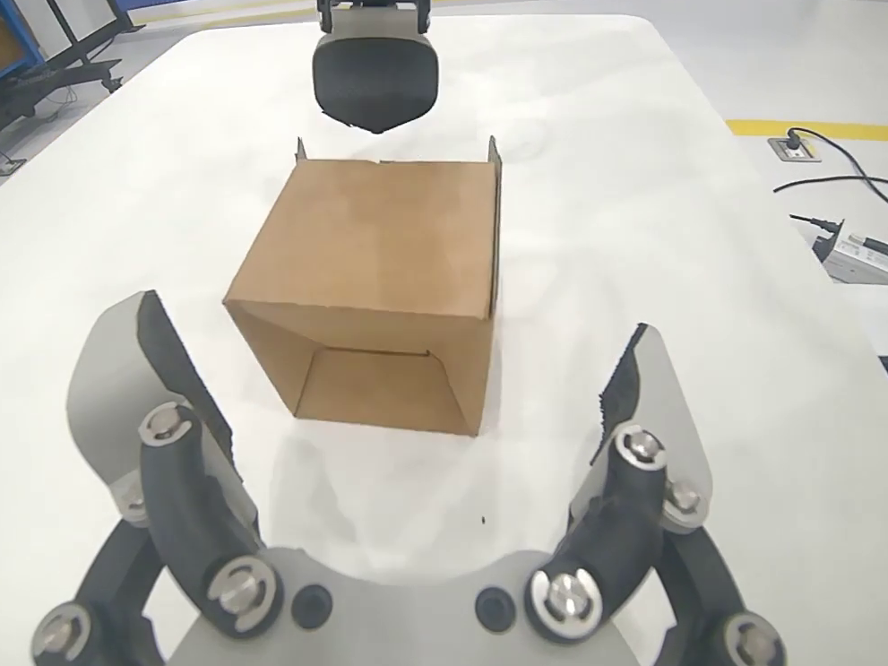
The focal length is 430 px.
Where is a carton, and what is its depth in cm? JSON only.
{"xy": [375, 247], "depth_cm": 13.9}
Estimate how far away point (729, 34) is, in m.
1.820
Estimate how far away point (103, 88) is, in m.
2.252
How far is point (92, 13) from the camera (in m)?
2.728
